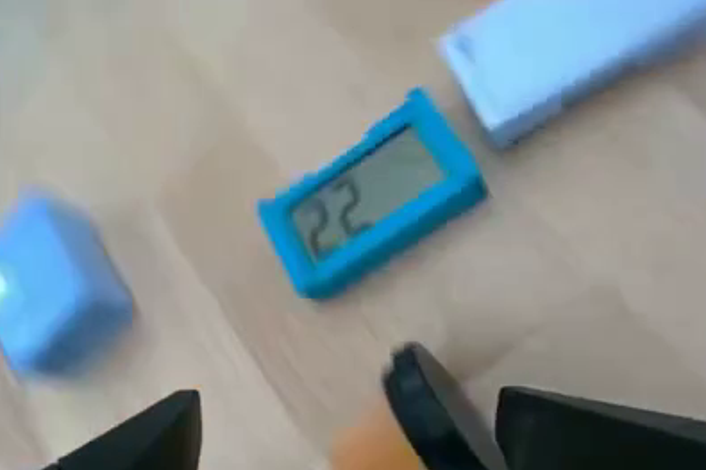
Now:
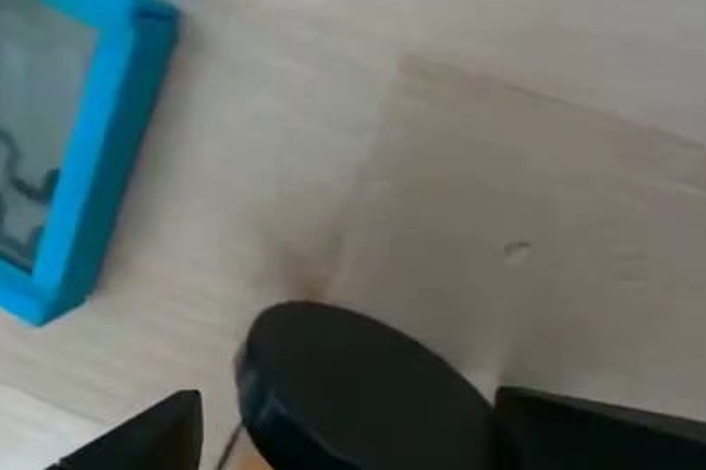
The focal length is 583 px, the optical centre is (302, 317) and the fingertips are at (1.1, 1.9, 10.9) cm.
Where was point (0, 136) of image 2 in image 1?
[352, 192]
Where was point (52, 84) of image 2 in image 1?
[400, 185]
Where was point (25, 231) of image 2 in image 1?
[327, 243]
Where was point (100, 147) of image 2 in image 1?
[402, 226]
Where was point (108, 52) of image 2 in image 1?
[441, 189]
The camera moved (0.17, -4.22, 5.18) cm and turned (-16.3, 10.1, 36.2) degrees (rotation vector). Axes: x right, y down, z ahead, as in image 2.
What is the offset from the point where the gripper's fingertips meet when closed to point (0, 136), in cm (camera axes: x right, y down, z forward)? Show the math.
In image 1: (352, 192)
Lens distortion: small
Corrected for the turn = (352, 192) rotated by (16.3, -10.1, -36.2) degrees = (105, 38)
Disparity in x = 105 - 0 = 105 px
Pixels from centre = 105 - 302 = -197 px
Depth = (focal length × move right - pixels from centre × move ahead) / disparity = (583 × 0.17 - (-197) × 5.18) / 105 = (99.11 - (-1020.46)) / 105 = 1119.57 / 105 = 10.7 cm
Right of the camera = (x - centre x) × depth / focal length = (0 - 302) × 10.7 / 583 = -5.5 cm
Down from the camera = (y - centre y) × depth / focal length = (136 - 317) × 10.7 / 583 = -3.3 cm
From the fingertips = (right, down, depth) - fingertips = (-5.5, -3.3, 10.7) - (1.1, 1.9, 10.9) = (-6.6, -5.2, -0.2) cm
Would the fingertips close on that exact spot? no
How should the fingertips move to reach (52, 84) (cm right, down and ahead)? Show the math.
In image 1: (400, 185)
Lens distortion: small
Corrected for the turn = (400, 185) rotated by (16.3, -10.1, -36.2) degrees = (144, 0)
Disparity in x = 144 - 52 = 92 px
Pixels from centre = 144 - 302 = -158 px
Depth = (focal length × move right - pixels from centre × move ahead) / disparity = (583 × 0.17 - (-158) × 5.18) / 92 = (99.11 - (-818.44)) / 92 = 917.55 / 92 = 10.0 cm
Right of the camera = (x - centre x) × depth / focal length = (52 - 302) × 10.0 / 583 = -4.3 cm
Down from the camera = (y - centre y) × depth / focal length = (84 - 317) × 10.0 / 583 = -4.0 cm
From the fingertips = (right, down, depth) - fingertips = (-4.3, -4.0, 10.0) - (1.1, 1.9, 10.9) = (-5.4, -5.9, -0.9) cm
Would the fingertips close on that exact spot? no
